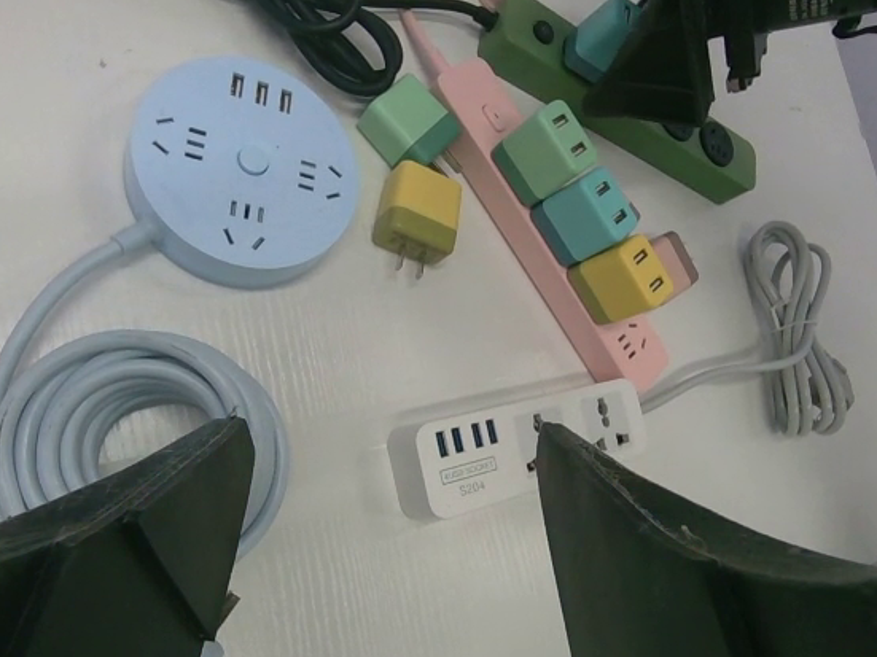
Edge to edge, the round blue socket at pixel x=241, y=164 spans 10.5 cm.
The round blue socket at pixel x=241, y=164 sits 28.7 cm from the camera.
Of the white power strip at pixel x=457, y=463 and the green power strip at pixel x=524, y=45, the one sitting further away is the green power strip.
